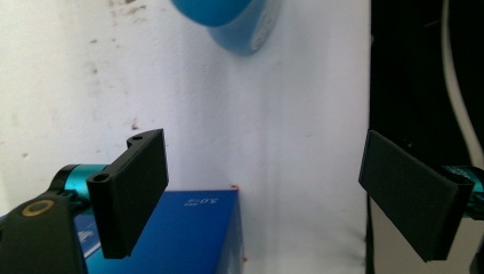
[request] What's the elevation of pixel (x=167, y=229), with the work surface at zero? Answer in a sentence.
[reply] Relative to the work surface, the height of pixel (x=167, y=229) is 77 mm.
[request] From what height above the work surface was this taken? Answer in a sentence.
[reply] The lens's height over the work surface is 264 mm.
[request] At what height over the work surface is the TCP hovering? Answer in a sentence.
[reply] To bring its tips level with the work surface, the hand must descend 154 mm.
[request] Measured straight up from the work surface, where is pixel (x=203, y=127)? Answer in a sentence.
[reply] Relative to the work surface, the height of pixel (x=203, y=127) is 0 mm.
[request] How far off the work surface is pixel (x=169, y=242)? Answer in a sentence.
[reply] Pixel (x=169, y=242) is 96 mm above the work surface.
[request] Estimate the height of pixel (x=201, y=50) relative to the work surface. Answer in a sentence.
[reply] Relative to the work surface, the height of pixel (x=201, y=50) is 0 mm.
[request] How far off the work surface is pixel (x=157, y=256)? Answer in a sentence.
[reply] Pixel (x=157, y=256) is 110 mm above the work surface.
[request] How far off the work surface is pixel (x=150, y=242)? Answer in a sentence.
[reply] Relative to the work surface, the height of pixel (x=150, y=242) is 95 mm.
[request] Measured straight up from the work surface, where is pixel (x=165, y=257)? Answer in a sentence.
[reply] Pixel (x=165, y=257) is 112 mm above the work surface.
